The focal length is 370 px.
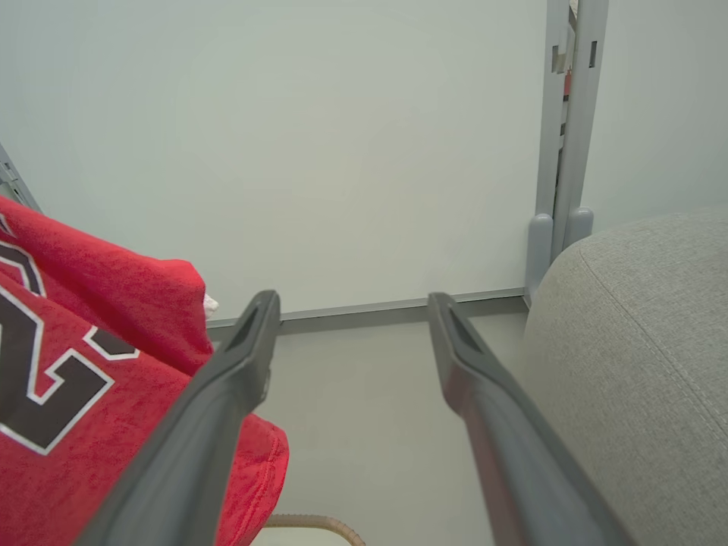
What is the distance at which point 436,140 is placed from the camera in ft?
2.21

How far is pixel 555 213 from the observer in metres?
0.74

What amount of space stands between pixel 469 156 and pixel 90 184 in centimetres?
74.5

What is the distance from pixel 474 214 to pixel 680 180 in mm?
359

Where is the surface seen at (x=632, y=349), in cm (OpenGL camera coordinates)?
(22.2, -6.3, -31.4)

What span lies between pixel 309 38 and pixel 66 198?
60.3 centimetres

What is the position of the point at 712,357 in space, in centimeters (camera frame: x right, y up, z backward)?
(24.6, -6.0, -26.6)

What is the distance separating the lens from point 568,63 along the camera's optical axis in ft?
2.00

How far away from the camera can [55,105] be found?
65.4cm

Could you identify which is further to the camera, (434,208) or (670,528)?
(434,208)

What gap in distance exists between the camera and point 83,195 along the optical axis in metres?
0.75

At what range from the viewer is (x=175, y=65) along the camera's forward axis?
61.4cm

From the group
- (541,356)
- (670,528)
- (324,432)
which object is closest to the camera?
(670,528)

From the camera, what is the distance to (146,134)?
2.233 feet

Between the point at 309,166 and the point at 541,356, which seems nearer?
the point at 541,356

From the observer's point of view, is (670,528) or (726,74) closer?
(670,528)

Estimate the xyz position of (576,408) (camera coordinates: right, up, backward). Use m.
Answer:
(0.207, -0.132, -0.366)

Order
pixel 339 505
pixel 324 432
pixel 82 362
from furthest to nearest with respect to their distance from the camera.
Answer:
pixel 324 432 → pixel 339 505 → pixel 82 362

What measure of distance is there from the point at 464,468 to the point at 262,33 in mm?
748

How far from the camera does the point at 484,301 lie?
91.7 cm

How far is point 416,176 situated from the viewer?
27.77 inches

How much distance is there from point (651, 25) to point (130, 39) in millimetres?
795

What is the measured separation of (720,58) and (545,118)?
0.861ft
